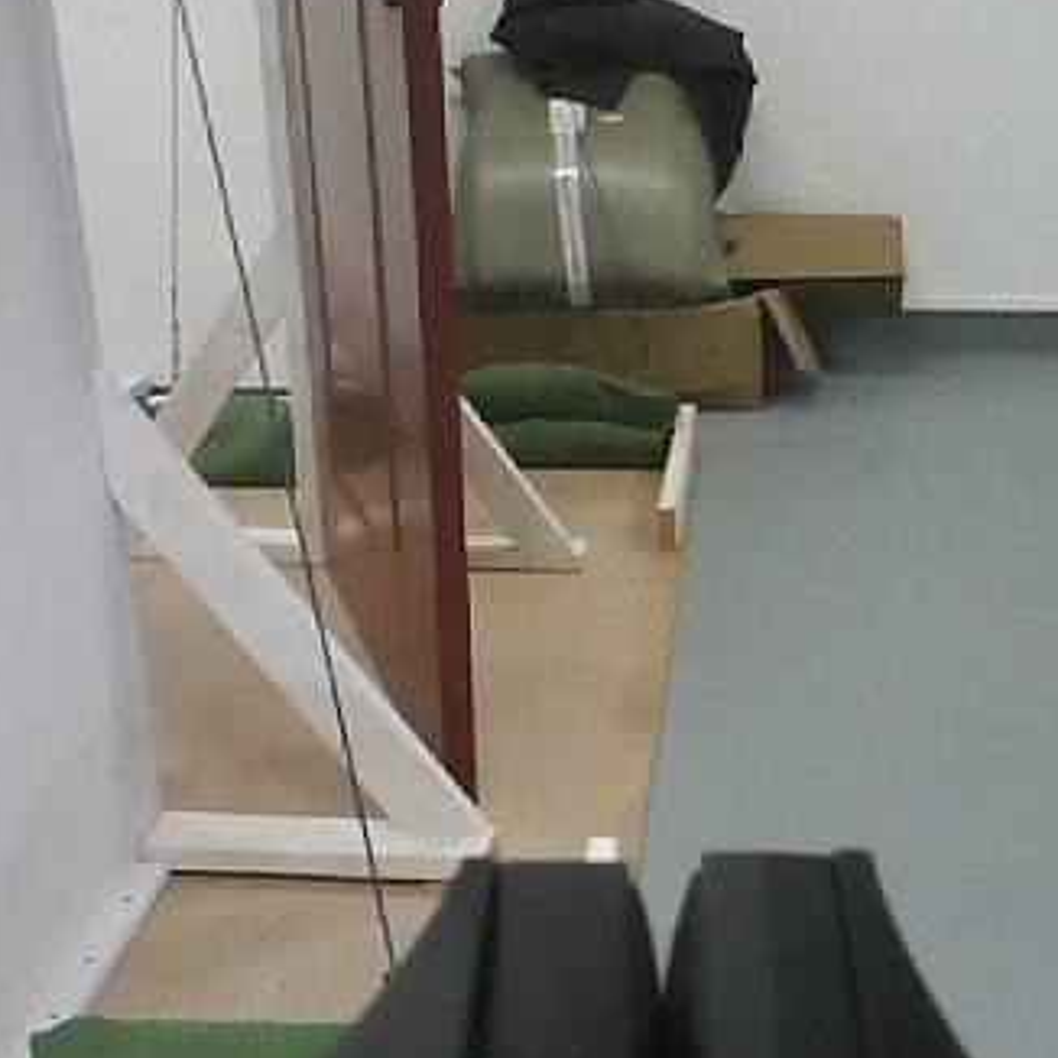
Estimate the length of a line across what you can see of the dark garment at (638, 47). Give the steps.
Actual size ≈ 28.1 cm
Edge pixels: (604, 108), (665, 1)
Size in pixels = √((665 − 604)² + (108 − 1)²) = 123 px
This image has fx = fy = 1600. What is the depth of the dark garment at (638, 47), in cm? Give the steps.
Depth = focal length × actual size / size in pixels = 1600 × 28.1 / 123 = 365.5 cm
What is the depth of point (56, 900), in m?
1.566
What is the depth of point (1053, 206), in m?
3.929
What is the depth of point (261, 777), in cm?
200.0
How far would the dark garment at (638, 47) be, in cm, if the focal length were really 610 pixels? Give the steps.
Depth = focal length × actual size / size in pixels = 610 × 28.1 / 123 = 139.4 cm
